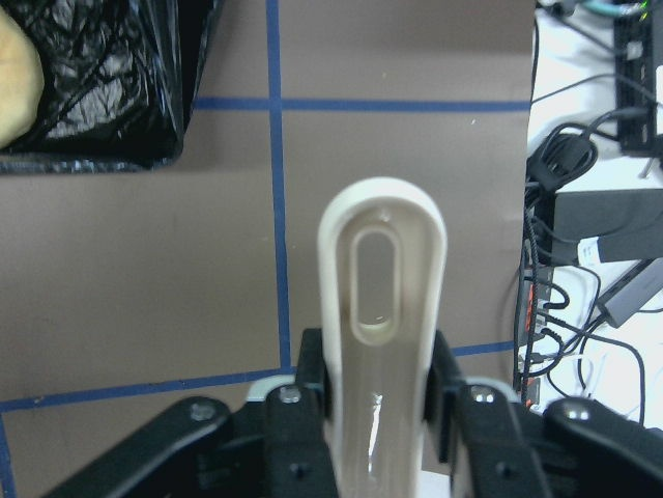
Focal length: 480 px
Query: From the camera, how far is pixel (395, 128)?
[1] 9.4 inches
[2] 16.1 inches
Result: 2
Query: Distance, pixel (263, 319) to pixel (307, 87)?
[1] 7.7 inches
[2] 13.3 inches
[3] 23.1 inches
Result: 1
Query: Tell me the distance from the viewpoint to pixel (307, 87).
[1] 7.0 inches
[2] 3.2 inches
[3] 15.4 inches
[4] 1.5 inches
Result: 3
Query: Depth reading at pixel (124, 195)?
[1] 52.1 inches
[2] 34.1 inches
[3] 22.3 inches
[4] 14.6 inches
Result: 4
Query: Pixel (413, 127) or pixel (166, 91): which one is nearer the camera?
[1] pixel (166, 91)
[2] pixel (413, 127)
Result: 1
